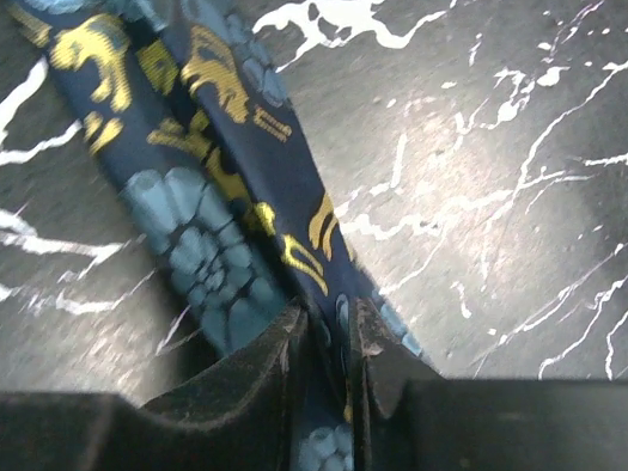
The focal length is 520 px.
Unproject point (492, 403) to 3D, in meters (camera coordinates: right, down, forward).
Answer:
(0.011, 0.011, 0.032)

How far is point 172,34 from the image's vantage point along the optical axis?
144 mm

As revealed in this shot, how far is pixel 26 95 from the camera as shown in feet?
0.48

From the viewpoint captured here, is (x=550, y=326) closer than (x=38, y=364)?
No

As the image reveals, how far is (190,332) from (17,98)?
80mm

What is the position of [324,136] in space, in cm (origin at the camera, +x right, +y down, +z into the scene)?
(0.4, -3.1, 16.4)

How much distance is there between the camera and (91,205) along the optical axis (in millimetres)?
151

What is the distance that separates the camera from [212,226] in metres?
0.15

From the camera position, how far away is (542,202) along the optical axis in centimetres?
18.1

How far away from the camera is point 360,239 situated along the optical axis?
6.58 inches

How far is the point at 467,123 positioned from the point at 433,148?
15mm

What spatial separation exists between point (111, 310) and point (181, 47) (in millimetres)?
76

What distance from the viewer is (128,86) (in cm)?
14.8

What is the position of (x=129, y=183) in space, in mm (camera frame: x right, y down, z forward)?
(-51, -14, 150)

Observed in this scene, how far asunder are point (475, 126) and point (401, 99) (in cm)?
2.8

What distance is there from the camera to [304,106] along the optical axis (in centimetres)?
16.3

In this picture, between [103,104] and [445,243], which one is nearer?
[103,104]

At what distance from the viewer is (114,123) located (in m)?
0.15

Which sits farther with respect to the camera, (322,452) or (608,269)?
(608,269)

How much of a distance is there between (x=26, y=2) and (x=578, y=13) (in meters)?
0.18

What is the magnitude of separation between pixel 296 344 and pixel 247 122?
0.07m
